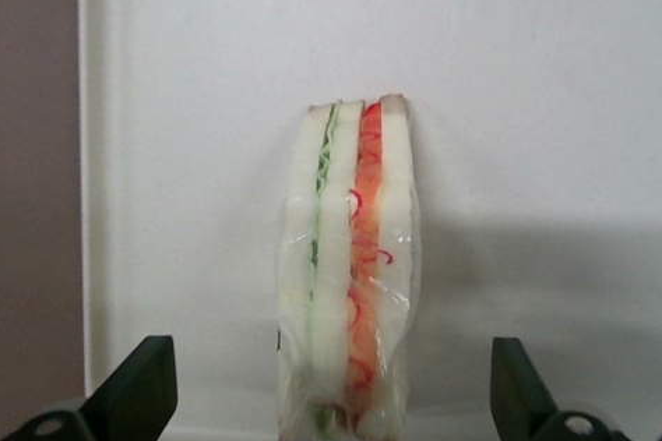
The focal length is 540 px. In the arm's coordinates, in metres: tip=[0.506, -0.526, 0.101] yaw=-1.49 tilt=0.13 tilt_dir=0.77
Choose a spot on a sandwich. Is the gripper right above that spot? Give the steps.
Sandwich: pixel (348, 292)
Going straight down, the gripper lands at: (343, 331)
Offset right in the picture ≈ 0.000 m
Offset up in the picture ≈ 0.010 m
Picture right, in the arm's axes = (cos(yaw), sin(yaw)) = (cos(-1.49), sin(-1.49)) = (0.081, -0.997)
Picture up, in the arm's axes = (-sin(yaw), cos(yaw)) = (0.997, 0.081)
Move = offset right * picture right + offset up * picture up = 0.000 * (0.081, -0.997) + 0.010 * (0.997, 0.081) = (0.010, 0.001) m
New position = tip + move = (0.506, -0.526) + (0.010, 0.001) = (0.516, -0.525) m
Length of the move = sqrt(0.010^2 + 0.001^2) = 0.010 m
Lined up (within 0.02 m)? 0.010 < 0.02, so yes
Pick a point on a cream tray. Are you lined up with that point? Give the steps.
Cream tray: pixel (626, 81)
Going straight down, the gripper lands at: (343, 331)
Offset right in the picture ≈ 0.117 m
Offset up in the picture ≈ 0.087 m
Picture right, in the arm's axes = (cos(yaw), sin(yaw)) = (cos(-1.49), sin(-1.49)) = (0.081, -0.997)
Picture up, in the arm's axes = (-sin(yaw), cos(yaw)) = (0.997, 0.081)
Move = offset right * picture right + offset up * picture up = 0.117 * (0.081, -0.997) + 0.087 * (0.997, 0.081) = (0.096, -0.110) m
New position = tip + move = (0.506, -0.526) + (0.096, -0.110) = (0.602, -0.636) m
Length of the move = sqrt(0.096^2 + (-0.110)^2) = 0.146 m
Lined up (within 0.02 m)? 0.146 >= 0.02, so no
